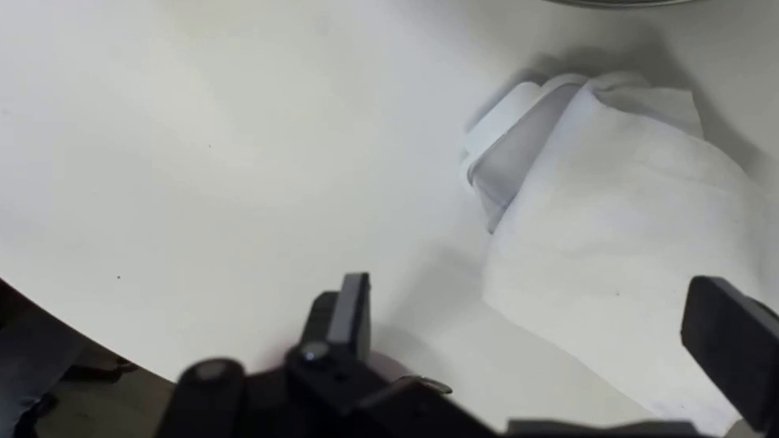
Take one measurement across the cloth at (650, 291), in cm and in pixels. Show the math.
Actual size ≈ 12.8 cm
Edge pixels: (598, 373), (733, 163)
Size in the image = √((733 - 598)² + (373 - 163)²) = 250 px
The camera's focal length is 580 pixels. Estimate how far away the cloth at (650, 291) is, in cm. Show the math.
Depth = focal length × actual size / size in the image = 580 × 12.8 / 250 = 29.7 cm
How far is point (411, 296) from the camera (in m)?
0.45
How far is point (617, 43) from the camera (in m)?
0.33
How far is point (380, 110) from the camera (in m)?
0.36
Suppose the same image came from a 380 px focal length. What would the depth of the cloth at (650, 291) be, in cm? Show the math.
Depth = focal length × actual size / size in the image = 380 × 12.8 / 250 = 19.5 cm
